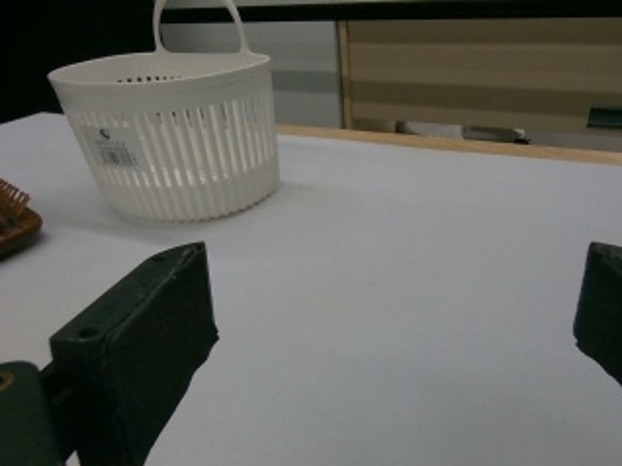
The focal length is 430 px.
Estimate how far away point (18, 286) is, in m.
0.250
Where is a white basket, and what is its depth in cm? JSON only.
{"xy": [171, 114], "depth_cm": 26.5}
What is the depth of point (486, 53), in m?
1.277
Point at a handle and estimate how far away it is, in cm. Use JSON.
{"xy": [159, 47], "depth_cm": 35.5}
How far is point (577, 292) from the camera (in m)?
0.223
